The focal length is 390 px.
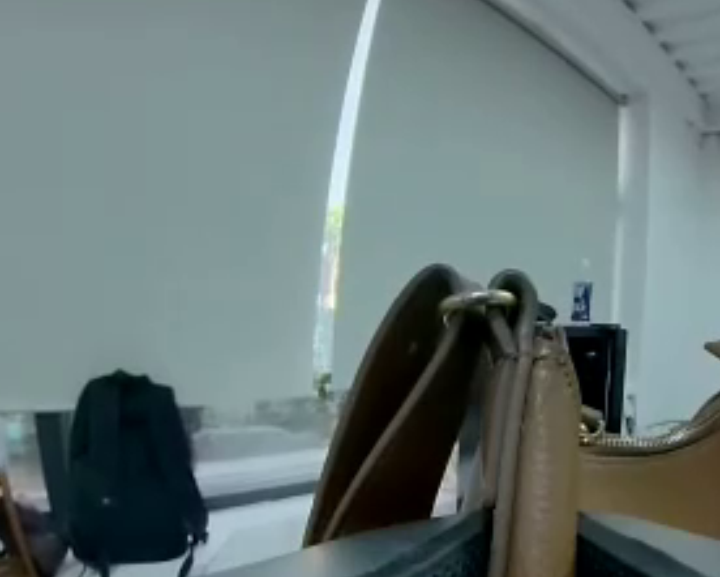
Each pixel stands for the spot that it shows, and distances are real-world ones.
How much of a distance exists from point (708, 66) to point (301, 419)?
3392 mm

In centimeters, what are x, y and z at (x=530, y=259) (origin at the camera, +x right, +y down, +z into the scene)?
(80.5, -15.1, 177.0)

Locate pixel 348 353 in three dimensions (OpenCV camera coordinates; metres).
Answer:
(-0.044, 0.224, 1.401)

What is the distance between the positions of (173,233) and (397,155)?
80.1 centimetres

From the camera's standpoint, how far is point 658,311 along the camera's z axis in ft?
6.535

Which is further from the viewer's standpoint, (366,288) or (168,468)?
(366,288)

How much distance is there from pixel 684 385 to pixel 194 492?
10.009 feet

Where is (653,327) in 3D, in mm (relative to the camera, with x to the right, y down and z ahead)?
(1801, 231, 1971)

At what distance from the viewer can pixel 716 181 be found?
2.230 m

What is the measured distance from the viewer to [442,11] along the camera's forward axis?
5.092 ft

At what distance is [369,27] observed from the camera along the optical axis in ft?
4.678

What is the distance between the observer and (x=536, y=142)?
1792mm

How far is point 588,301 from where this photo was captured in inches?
44.52

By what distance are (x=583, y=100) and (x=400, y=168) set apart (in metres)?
1.395

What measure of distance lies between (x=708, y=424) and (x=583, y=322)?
1163mm

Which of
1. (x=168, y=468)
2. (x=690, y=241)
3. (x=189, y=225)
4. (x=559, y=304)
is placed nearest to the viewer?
(x=168, y=468)

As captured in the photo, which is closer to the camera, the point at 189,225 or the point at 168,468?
the point at 168,468

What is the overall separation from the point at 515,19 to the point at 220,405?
2.137m

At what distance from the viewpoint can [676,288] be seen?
2108 mm

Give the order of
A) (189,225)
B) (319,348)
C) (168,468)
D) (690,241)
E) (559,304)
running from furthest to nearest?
(690,241) > (559,304) > (319,348) > (189,225) > (168,468)

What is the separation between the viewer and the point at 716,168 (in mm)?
2234

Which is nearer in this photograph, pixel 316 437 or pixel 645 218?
pixel 316 437

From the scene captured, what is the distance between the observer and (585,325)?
112.0 cm
